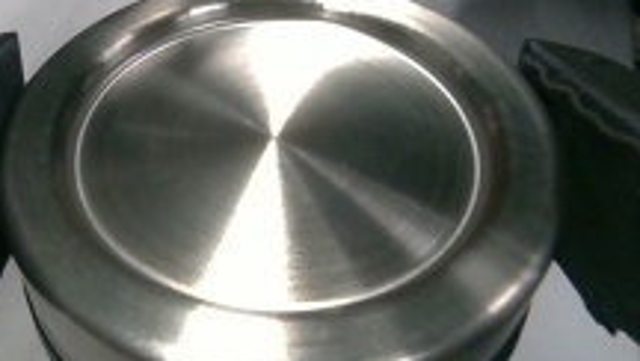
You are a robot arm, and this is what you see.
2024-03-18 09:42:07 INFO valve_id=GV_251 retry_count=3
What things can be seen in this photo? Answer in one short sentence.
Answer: A shiny round metal object and dark gripper fingers on either side of it are in view, over a pale surface.
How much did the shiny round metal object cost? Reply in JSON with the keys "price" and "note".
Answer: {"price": null, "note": "The photo can't show what it cost."}
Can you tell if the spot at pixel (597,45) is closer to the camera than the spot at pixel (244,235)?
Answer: no
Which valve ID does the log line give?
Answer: The valve ID is GV_251.
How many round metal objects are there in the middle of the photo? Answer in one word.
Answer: One
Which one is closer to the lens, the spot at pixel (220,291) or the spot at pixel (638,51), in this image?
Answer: spot at pixel (220,291)
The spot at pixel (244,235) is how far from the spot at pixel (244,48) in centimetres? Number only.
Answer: 3.5
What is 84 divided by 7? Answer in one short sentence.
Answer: 84 divided by 7 is 12.
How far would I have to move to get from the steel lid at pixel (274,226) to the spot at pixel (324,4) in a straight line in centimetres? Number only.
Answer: 4.5
